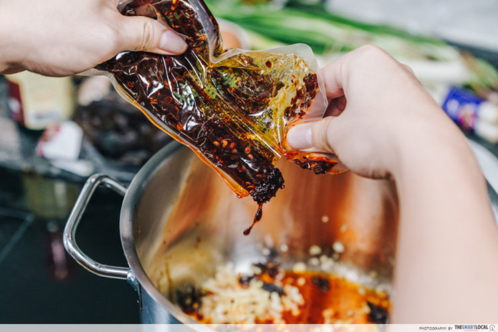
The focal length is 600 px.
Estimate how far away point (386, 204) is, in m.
0.598
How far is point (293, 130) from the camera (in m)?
0.463
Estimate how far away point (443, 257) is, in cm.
35.5
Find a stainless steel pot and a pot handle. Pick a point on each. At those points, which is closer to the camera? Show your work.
Stainless steel pot: at (218, 220), depth ≈ 62.6 cm
Pot handle: at (76, 221), depth ≈ 46.7 cm
Depths: 46.7 < 62.6
Closer to the camera: pot handle
